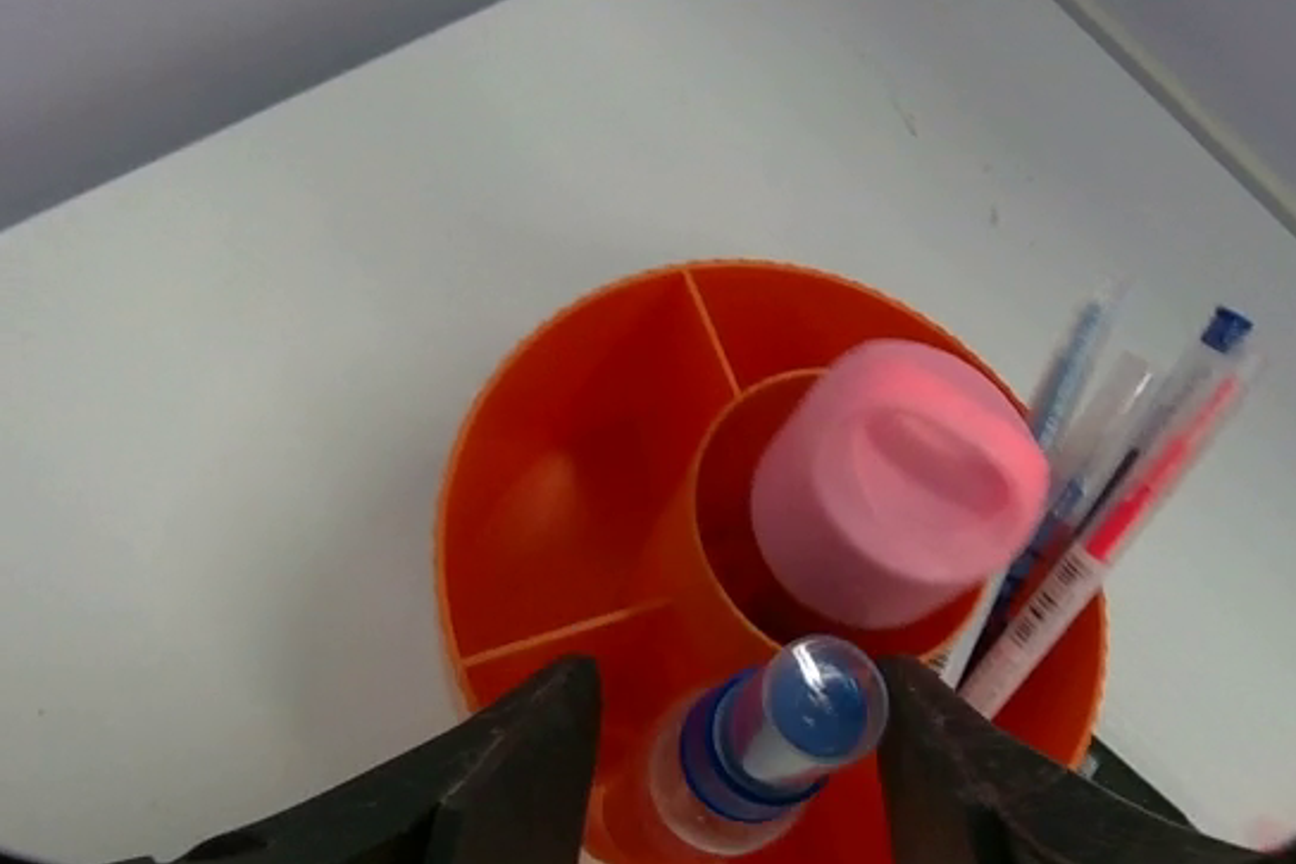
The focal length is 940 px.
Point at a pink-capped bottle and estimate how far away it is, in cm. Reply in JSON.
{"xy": [901, 481], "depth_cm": 14.3}
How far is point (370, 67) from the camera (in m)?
0.320
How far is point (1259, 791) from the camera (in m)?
0.330
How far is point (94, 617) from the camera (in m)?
0.237
